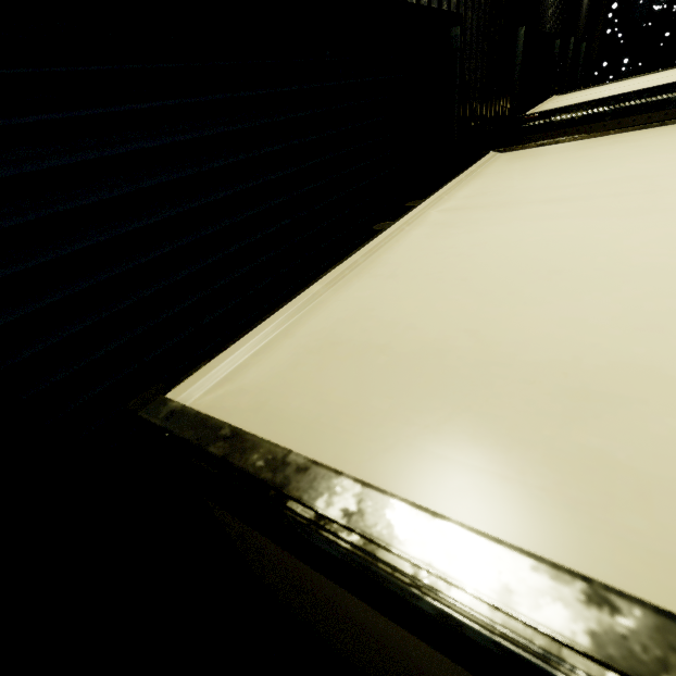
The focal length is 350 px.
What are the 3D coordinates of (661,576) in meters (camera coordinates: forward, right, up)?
(0.31, 0.28, -0.21)

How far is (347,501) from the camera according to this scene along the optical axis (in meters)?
0.41

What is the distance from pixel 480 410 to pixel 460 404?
30 millimetres

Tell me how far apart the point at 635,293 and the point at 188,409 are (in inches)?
34.4

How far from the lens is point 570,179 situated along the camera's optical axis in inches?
56.4

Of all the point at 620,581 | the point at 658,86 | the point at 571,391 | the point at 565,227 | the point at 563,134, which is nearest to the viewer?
the point at 620,581

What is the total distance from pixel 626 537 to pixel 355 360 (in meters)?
0.46

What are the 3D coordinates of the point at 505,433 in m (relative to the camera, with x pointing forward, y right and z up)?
(0.47, 0.23, -0.13)

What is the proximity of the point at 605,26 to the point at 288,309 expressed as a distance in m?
39.7

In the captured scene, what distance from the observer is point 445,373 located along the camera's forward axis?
1.97ft

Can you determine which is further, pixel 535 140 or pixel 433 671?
pixel 535 140

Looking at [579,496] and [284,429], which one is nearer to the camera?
[579,496]

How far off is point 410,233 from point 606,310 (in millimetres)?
792

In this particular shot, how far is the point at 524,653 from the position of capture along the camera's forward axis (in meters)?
0.35

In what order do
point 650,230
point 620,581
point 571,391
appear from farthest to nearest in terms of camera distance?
1. point 650,230
2. point 571,391
3. point 620,581

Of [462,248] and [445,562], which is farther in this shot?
[462,248]

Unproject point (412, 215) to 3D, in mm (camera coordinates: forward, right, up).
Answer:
(1461, 311, 514)

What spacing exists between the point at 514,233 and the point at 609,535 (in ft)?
3.08

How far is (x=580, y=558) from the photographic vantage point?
334 millimetres

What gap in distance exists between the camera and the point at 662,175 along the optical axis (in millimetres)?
1215

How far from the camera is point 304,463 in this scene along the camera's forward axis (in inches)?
18.7

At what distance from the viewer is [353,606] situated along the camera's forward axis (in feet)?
2.02

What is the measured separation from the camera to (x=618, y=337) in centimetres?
58
